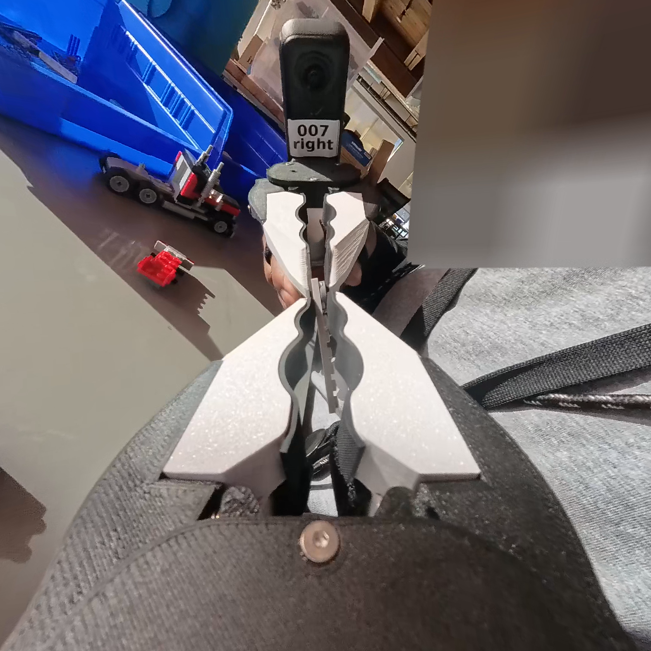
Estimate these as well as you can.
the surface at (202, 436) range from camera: 7.1 centimeters.
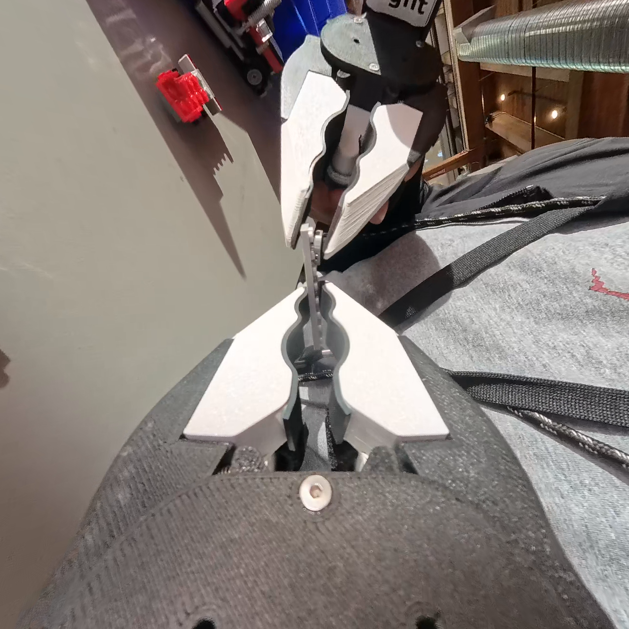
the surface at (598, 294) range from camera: 13.3 centimeters.
